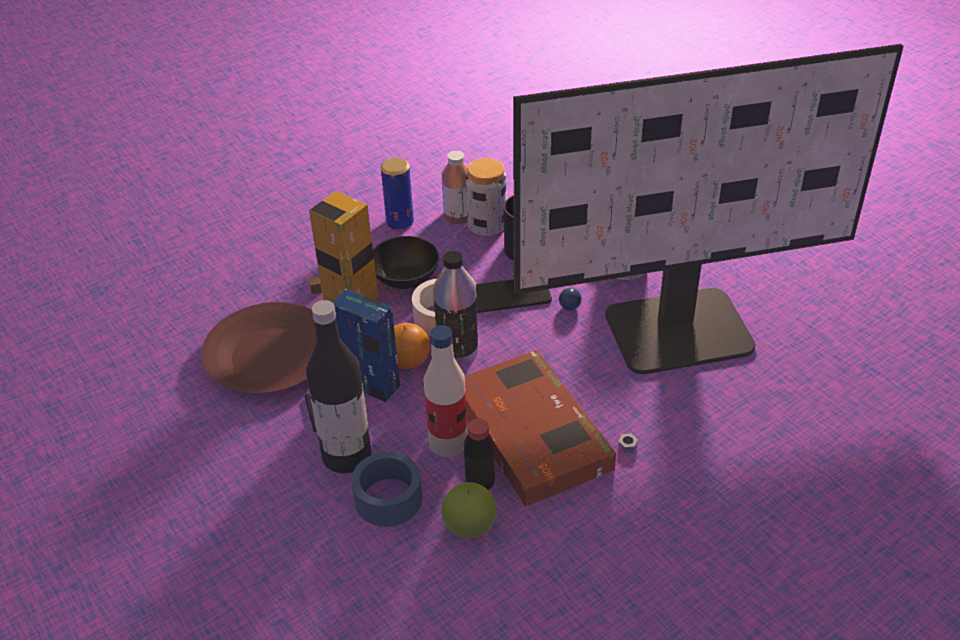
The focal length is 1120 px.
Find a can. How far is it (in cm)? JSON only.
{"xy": [397, 193], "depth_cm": 204.5}
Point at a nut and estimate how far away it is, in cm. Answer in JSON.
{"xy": [627, 447], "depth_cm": 168.4}
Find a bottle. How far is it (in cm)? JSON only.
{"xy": [455, 189], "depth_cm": 206.3}
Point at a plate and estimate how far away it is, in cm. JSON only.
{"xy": [261, 347], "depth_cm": 187.6}
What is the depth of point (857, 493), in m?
1.625
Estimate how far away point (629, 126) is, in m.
1.576
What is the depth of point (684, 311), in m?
1.864
